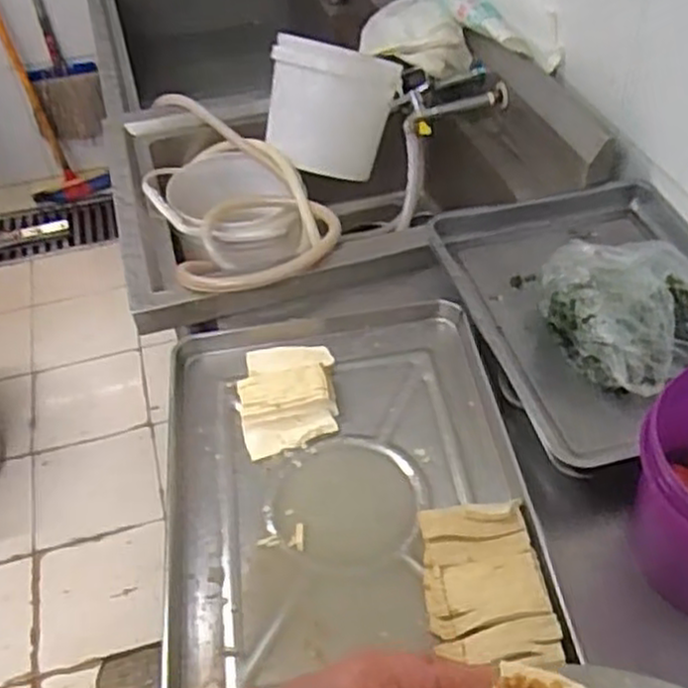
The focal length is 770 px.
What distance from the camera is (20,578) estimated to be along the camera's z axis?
63.96 inches

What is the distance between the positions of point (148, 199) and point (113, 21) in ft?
3.057

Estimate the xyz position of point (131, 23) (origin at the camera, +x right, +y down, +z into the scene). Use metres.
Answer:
(-0.514, -0.776, 1.906)

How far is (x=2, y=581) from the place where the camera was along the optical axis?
161.8 cm

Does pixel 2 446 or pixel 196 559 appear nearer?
pixel 196 559

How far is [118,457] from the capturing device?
1.810 m

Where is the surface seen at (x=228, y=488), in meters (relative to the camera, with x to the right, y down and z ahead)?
(-0.140, 0.176, 0.931)

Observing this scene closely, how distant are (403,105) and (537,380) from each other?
0.603m

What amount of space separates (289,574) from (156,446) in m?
1.049

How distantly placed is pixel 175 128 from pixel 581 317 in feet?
2.746

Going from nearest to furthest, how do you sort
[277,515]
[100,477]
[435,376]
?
[277,515]
[435,376]
[100,477]

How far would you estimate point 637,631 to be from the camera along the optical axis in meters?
0.823

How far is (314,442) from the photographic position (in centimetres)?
96.2

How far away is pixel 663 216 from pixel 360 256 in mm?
466

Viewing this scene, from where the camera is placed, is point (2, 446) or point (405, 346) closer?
point (405, 346)

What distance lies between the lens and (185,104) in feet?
4.619

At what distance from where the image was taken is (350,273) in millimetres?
1179

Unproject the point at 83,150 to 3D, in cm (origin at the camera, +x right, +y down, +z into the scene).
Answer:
(-76.6, -57.0, 231.1)

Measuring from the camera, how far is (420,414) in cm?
98.6

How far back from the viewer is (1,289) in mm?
2195

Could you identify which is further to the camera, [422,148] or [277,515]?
[422,148]

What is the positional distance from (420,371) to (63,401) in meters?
1.263

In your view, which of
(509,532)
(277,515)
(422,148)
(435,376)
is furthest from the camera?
(422,148)
